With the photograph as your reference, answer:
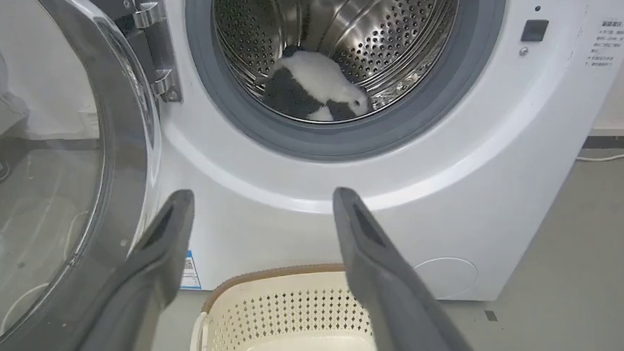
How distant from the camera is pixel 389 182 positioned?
1.670ft

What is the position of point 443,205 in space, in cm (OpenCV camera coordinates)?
(18.0, 4.3, 51.1)

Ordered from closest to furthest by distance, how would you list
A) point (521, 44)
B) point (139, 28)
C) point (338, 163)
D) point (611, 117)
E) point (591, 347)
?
point (139, 28), point (521, 44), point (338, 163), point (591, 347), point (611, 117)

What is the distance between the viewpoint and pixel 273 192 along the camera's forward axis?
51.7cm

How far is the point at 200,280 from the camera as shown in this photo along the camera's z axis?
0.62 meters

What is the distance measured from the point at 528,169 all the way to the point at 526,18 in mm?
188

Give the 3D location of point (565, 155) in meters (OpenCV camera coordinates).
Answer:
(0.310, -0.025, 0.463)

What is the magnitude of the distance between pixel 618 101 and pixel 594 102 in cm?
78.9

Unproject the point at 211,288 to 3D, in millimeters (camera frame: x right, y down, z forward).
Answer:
(-184, 210, 628)

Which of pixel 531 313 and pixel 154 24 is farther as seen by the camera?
pixel 531 313

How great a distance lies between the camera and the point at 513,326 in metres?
0.64

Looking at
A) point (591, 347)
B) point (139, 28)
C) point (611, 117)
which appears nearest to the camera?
point (139, 28)

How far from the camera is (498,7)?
1.239ft

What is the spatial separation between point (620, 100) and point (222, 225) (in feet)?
3.65

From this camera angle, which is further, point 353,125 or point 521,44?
point 353,125

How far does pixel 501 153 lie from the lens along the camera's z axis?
1.512ft

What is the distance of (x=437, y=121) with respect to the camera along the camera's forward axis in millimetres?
459

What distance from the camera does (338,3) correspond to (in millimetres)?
717

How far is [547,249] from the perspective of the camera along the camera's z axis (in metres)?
0.79

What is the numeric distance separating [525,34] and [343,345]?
508mm

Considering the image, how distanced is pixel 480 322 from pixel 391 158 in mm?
373

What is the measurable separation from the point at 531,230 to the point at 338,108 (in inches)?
13.75

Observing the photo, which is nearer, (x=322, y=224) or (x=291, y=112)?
(x=322, y=224)
